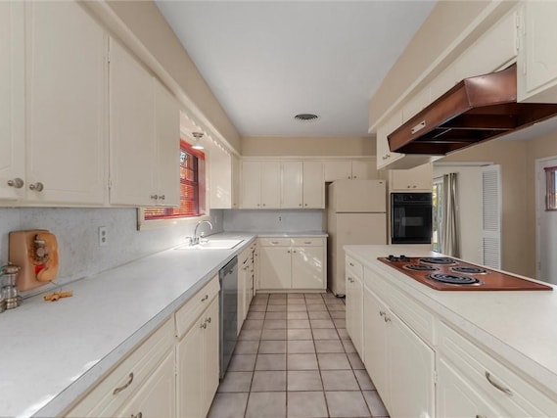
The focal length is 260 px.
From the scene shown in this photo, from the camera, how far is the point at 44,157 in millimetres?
926

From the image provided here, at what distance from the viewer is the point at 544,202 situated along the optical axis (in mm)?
4017

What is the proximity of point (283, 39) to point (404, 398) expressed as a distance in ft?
7.84

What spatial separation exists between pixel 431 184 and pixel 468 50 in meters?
2.69

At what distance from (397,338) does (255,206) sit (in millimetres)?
3271

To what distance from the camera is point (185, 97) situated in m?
2.06

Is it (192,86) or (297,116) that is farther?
(297,116)

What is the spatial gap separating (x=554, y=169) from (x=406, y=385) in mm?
4661

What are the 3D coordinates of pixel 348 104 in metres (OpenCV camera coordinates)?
(0.84, -1.25, 3.10)

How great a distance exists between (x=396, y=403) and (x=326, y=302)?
2.31 metres

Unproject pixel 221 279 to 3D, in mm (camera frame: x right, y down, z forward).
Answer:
(-410, 513, 1945)

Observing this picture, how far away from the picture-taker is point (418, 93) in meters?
1.94

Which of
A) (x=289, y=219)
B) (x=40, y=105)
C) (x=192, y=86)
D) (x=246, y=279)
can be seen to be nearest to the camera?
(x=40, y=105)

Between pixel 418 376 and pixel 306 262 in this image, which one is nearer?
pixel 418 376

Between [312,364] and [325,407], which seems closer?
[325,407]

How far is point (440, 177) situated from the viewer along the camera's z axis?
5236 mm

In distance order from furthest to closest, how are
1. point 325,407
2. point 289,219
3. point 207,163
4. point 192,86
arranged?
point 289,219 → point 207,163 → point 192,86 → point 325,407

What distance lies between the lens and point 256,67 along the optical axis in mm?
2326

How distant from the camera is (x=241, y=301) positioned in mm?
2733

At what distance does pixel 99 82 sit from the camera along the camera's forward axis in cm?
118

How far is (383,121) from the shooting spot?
2.59 metres

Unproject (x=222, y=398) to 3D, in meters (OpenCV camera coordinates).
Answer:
(-0.39, 1.33, 1.87)

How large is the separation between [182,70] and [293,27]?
34.3 inches
